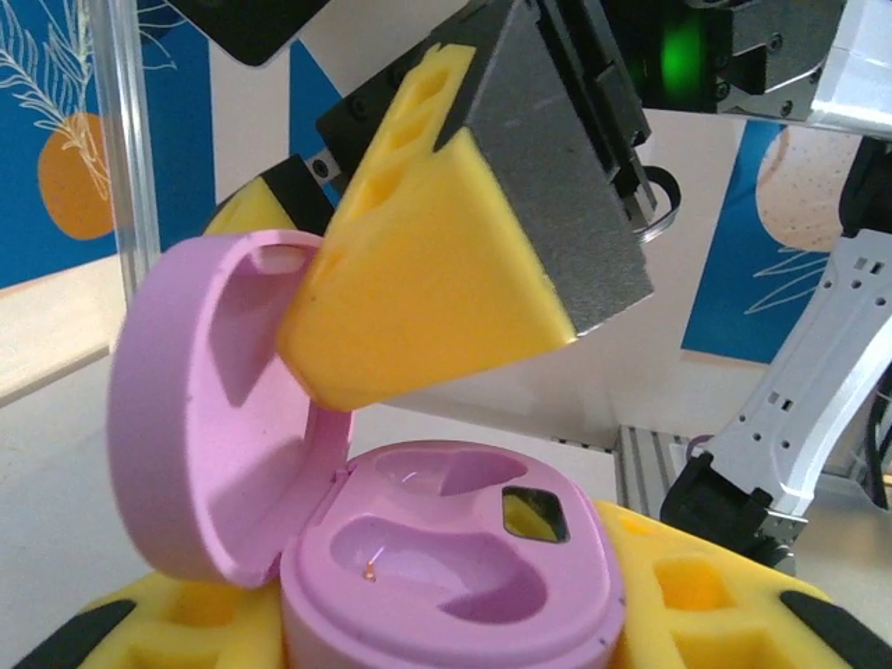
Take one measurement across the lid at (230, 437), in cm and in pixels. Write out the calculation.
True span ≈ 4.1 cm
Edge pixels: (214, 235), (243, 585)
Span in the image = √((243 - 214)² + (585 - 235)²) = 351 px
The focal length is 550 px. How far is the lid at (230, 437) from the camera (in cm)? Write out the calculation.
Depth = focal length · true span / span in the image = 550 · 4.1 / 351 = 6.4 cm
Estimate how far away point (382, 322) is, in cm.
7.0
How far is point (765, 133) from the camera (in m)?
0.59
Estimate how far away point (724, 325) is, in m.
0.67
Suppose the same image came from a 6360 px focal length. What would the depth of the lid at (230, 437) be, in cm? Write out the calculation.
Depth = focal length · true span / span in the image = 6360 · 4.1 / 351 = 74.3 cm
